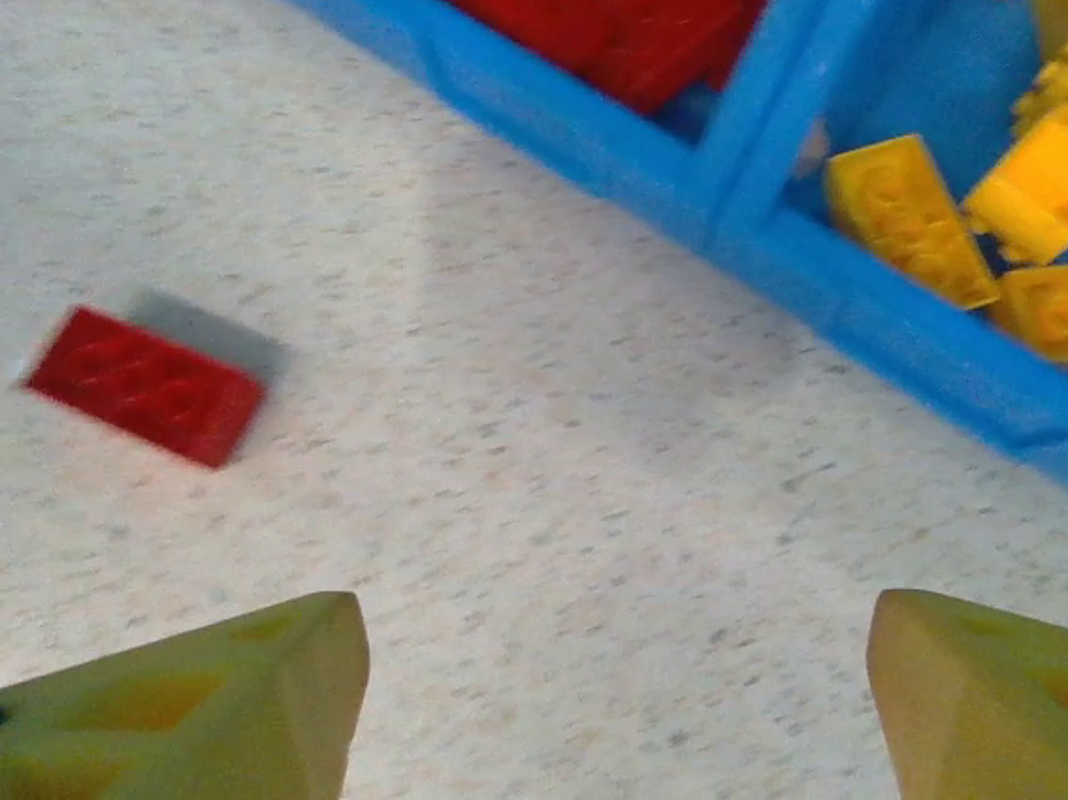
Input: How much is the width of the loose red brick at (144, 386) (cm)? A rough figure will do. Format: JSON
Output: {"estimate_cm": 3}
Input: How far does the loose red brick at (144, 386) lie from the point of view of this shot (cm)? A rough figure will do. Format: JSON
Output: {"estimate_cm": 23}
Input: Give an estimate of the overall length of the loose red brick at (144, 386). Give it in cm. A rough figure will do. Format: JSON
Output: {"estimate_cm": 7}
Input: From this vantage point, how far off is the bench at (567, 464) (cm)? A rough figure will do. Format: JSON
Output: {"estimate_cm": 24}
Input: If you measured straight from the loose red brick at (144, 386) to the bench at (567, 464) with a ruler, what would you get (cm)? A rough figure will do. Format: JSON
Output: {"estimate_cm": 14}
